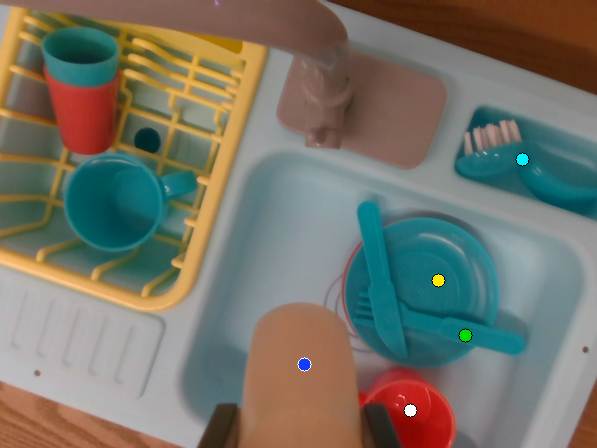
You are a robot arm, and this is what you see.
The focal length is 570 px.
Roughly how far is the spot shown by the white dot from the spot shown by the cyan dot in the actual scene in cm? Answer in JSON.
{"value_cm": 18.2}
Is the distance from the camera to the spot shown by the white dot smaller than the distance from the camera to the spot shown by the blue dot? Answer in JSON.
{"value": false}
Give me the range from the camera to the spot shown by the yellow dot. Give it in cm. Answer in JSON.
{"value_cm": 37.9}
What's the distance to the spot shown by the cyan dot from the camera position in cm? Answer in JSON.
{"value_cm": 31.0}
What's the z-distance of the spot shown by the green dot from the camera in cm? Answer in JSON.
{"value_cm": 37.0}
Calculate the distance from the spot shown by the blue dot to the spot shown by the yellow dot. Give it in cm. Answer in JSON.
{"value_cm": 25.8}
